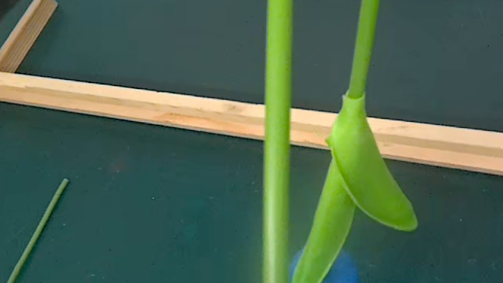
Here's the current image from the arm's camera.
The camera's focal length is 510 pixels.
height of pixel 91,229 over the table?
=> 0.0 centimeters
